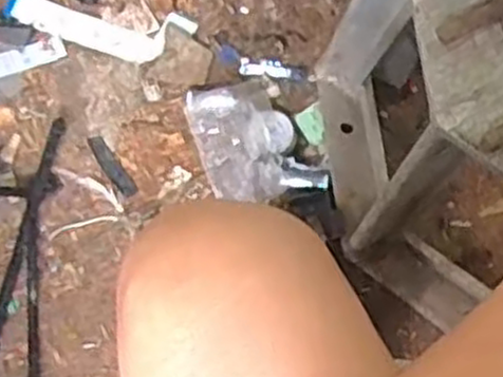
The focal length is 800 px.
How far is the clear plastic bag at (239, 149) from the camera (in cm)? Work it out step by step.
Edges: (242, 82), (242, 201)
Physical size ≈ 12.8 cm
Size in pixels = 201 - 82 = 119 px
Distance from the camera = focal length * physical size / size in pixels = 800 * 12.8 / 119 = 86.1 cm
